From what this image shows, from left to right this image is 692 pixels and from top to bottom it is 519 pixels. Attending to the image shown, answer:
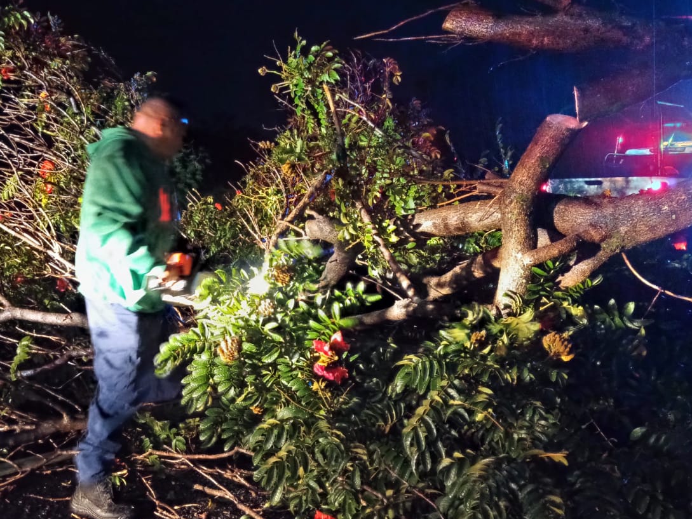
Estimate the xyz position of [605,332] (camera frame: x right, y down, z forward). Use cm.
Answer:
(127, 36, 306)

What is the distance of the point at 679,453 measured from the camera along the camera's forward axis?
252cm

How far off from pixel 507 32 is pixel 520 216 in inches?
35.3

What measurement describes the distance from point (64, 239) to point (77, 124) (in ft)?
2.84

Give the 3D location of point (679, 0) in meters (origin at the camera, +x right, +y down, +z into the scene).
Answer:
(2.03, -1.58, 3.91)

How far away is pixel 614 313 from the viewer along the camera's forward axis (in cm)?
311

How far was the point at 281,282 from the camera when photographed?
2716 mm

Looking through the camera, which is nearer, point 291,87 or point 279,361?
point 279,361

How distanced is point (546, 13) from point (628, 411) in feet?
6.17

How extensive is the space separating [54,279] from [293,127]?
6.85 feet

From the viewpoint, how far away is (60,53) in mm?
3870

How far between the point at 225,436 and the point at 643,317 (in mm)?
2541

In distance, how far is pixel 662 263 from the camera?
412 cm

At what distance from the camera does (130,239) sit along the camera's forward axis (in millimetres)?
2101

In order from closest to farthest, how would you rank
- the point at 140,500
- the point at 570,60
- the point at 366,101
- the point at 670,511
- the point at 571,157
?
1. the point at 670,511
2. the point at 140,500
3. the point at 366,101
4. the point at 570,60
5. the point at 571,157

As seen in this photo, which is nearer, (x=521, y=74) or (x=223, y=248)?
(x=223, y=248)

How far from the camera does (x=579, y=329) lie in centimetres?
305

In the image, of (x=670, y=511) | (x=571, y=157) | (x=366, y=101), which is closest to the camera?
(x=670, y=511)

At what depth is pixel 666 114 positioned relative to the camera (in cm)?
719

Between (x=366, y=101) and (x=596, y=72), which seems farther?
(x=366, y=101)

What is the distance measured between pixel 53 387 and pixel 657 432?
3.60 metres

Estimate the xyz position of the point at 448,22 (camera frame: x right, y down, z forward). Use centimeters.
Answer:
(47, -112, 290)

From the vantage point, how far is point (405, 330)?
12.6ft
